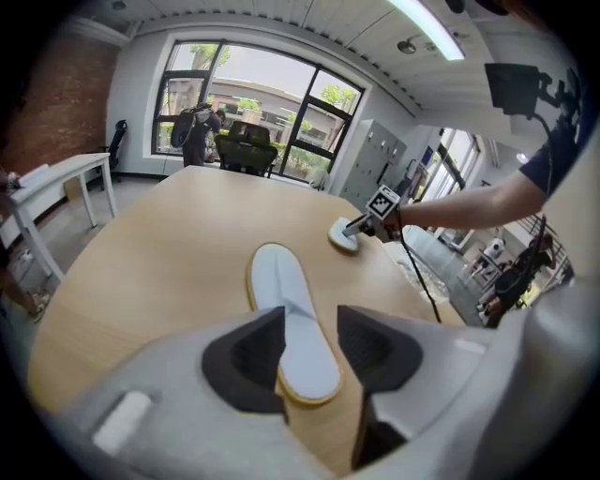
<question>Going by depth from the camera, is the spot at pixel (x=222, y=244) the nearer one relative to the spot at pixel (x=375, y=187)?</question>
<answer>yep</answer>
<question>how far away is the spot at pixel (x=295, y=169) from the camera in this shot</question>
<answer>8.4 ft</answer>
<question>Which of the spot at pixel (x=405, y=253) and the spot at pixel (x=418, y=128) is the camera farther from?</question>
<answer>the spot at pixel (x=418, y=128)</answer>
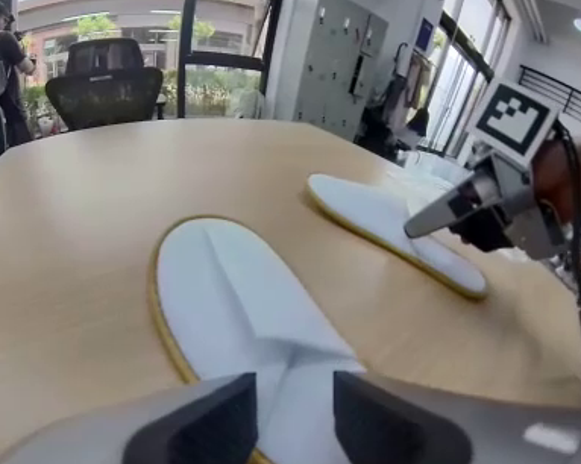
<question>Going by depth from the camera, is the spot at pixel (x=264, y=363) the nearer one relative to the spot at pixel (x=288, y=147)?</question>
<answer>yep</answer>
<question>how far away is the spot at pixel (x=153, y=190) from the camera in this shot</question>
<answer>0.8 ft</answer>
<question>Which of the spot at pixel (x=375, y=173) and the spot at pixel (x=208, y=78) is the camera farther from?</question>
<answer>the spot at pixel (x=208, y=78)</answer>
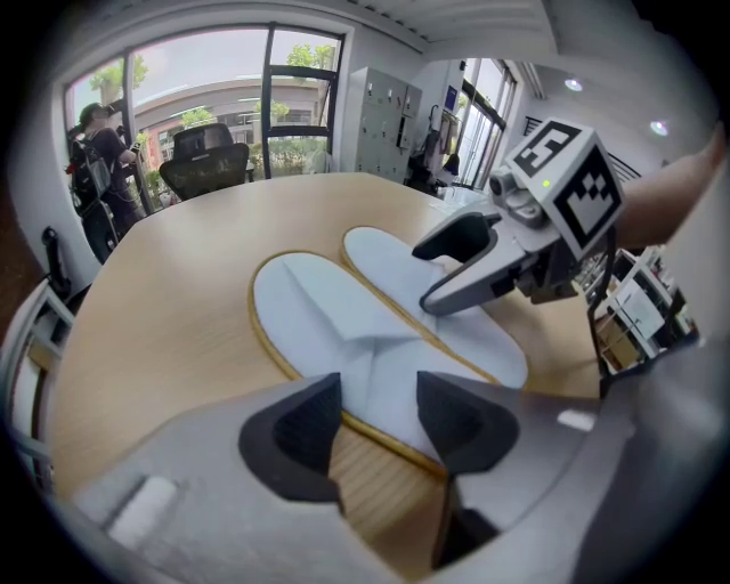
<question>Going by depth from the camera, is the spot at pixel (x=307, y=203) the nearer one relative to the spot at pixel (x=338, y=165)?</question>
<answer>yep</answer>
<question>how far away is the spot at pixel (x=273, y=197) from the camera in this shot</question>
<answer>1.2 ft</answer>
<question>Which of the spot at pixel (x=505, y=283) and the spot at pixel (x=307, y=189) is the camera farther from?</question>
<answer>the spot at pixel (x=307, y=189)</answer>
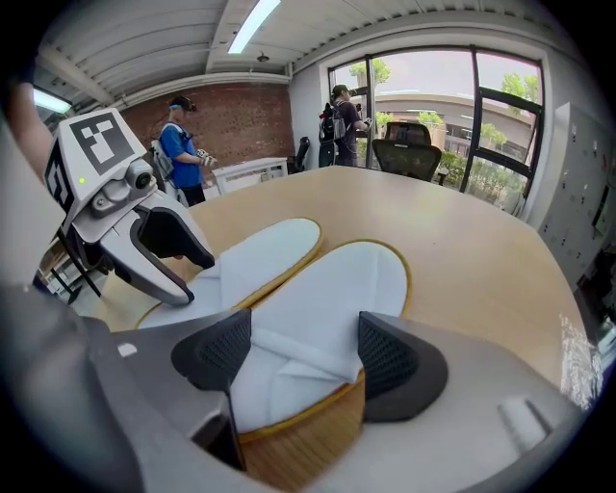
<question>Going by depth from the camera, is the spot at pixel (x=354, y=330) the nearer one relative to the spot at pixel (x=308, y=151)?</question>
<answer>yep</answer>
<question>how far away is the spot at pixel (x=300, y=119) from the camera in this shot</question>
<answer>9.1 ft</answer>
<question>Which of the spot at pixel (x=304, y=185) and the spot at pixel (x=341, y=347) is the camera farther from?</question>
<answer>the spot at pixel (x=304, y=185)</answer>
